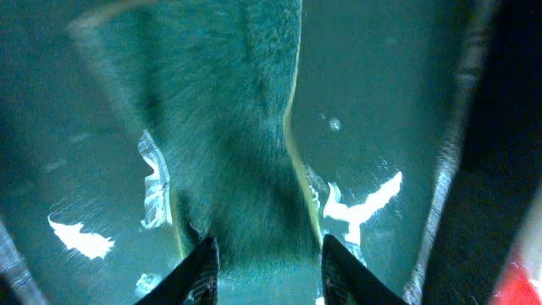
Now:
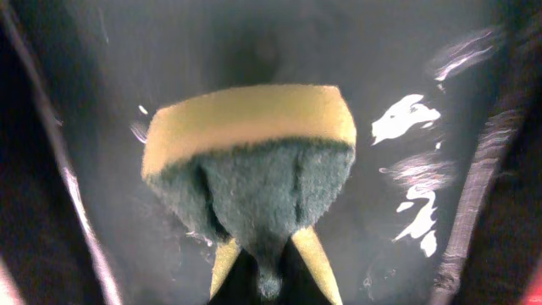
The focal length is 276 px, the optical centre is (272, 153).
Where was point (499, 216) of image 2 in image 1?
[460, 233]
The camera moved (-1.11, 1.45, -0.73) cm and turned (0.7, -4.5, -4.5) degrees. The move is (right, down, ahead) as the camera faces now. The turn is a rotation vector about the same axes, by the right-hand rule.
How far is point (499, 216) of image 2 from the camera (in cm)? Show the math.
Match in image 1: (460, 233)
Lens distortion: small
Without the rotation = (460, 233) rotated by (-0.7, 4.5, 4.5) degrees = (487, 258)
Disparity in y = 258 − 216 = 42 px
Pixels from centre = 258 − 153 = 105 px
Depth = (focal length × move down − pixels from centre × move ahead) / disparity = (276 × 1.45 − 105 × (-0.73)) / 42 = (400.2 − (-76.65)) / 42 = 476.85 / 42 = 11.4 cm
